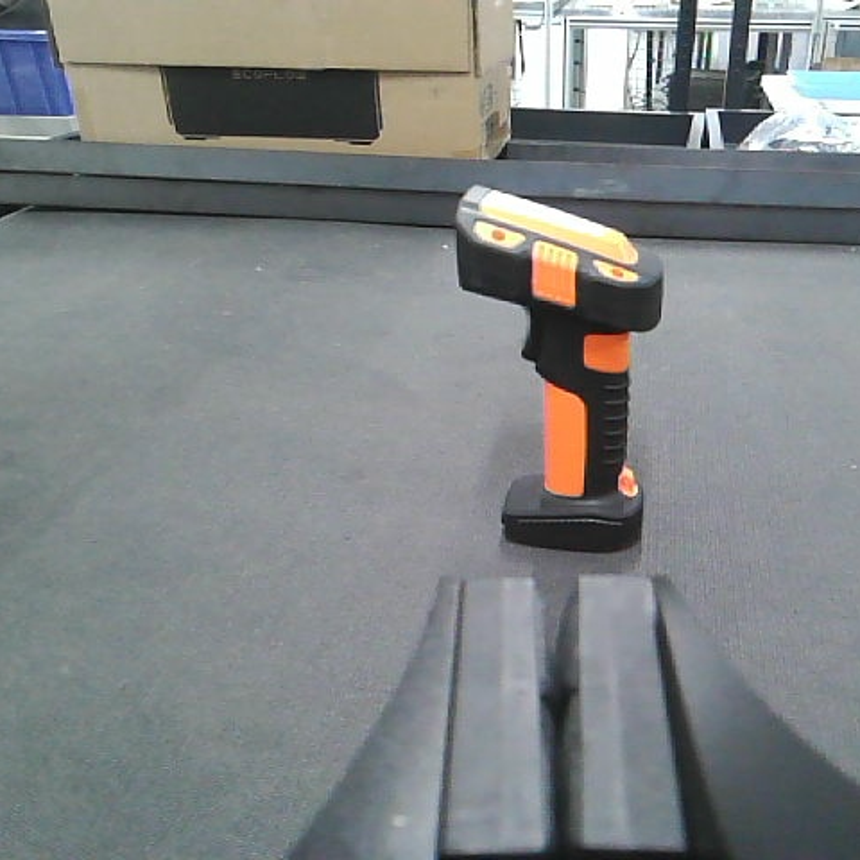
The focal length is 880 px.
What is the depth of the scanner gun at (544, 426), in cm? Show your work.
Real size ≈ 18.0 cm
Edge pixels: (535, 544), (563, 212)
Apparent size = √((563 - 535)² + (544 - 212)²) = 333 px
Depth = focal length · real size / apparent size = 880 · 18.0 / 333 = 47.6 cm
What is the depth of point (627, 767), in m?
0.08
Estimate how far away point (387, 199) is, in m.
1.01
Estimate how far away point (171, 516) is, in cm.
50.7
